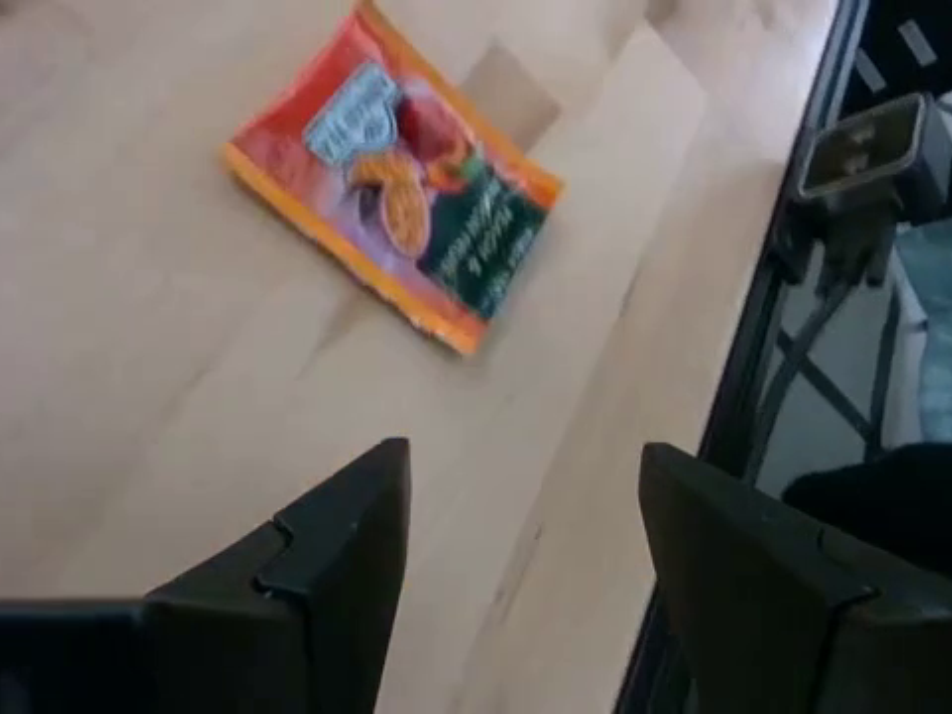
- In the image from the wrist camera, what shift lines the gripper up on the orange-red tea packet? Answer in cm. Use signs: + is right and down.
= [-3.8, -4.9]
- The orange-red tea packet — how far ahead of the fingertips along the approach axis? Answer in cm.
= 7.2
